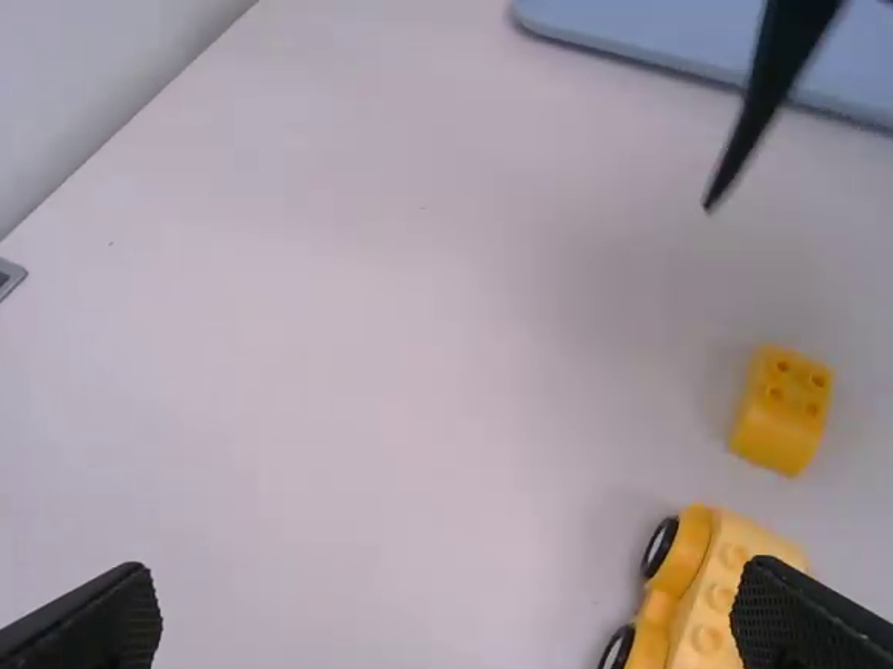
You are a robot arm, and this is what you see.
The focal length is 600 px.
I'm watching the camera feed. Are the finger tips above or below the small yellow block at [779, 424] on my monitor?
below
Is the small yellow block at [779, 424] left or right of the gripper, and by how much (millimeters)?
145mm right
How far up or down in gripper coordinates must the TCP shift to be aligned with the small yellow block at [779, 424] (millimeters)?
61mm down
